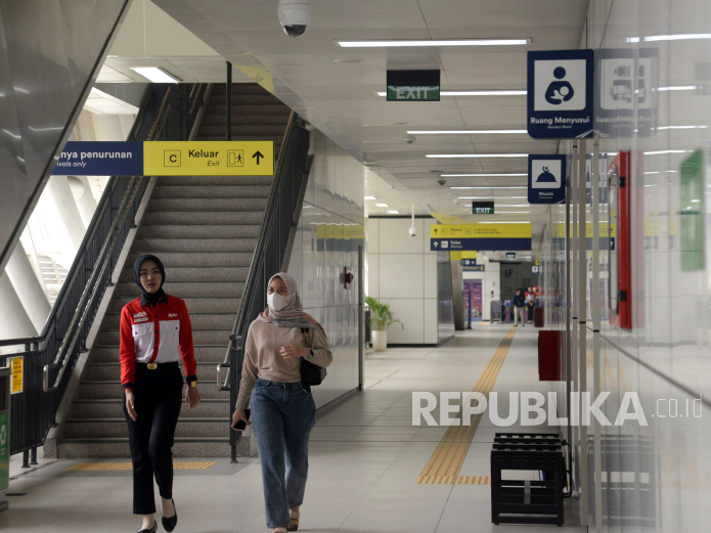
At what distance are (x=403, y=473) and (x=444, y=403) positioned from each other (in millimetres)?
5567

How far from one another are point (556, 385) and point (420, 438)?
214 centimetres

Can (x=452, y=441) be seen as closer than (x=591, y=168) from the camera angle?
No

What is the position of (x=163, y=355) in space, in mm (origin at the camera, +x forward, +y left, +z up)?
(5639, 1252, -579)

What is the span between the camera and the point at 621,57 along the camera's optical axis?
3.23m

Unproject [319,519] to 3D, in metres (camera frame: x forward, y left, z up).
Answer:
(6.07, 0.25, -1.77)

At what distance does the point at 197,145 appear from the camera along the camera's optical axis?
9.42 meters

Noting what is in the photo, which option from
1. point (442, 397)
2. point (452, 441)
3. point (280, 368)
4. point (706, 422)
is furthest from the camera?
point (442, 397)

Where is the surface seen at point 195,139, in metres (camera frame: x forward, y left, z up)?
(13.64, 2.51, 1.99)

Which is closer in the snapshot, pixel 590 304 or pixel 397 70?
pixel 590 304

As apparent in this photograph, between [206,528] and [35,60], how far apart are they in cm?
322

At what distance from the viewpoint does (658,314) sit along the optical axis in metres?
2.30

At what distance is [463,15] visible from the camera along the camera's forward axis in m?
6.02

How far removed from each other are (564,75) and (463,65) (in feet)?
8.91

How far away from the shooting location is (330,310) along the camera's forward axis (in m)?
13.1

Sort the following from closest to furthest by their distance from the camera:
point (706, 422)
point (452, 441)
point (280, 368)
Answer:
point (706, 422), point (280, 368), point (452, 441)

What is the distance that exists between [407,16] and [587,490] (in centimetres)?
343

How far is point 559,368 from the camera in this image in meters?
8.15

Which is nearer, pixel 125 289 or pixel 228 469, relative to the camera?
pixel 228 469

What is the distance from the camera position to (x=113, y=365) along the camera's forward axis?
9670 mm

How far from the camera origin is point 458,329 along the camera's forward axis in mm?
42043

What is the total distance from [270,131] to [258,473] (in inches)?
271

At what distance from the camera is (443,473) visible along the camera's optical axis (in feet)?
25.4
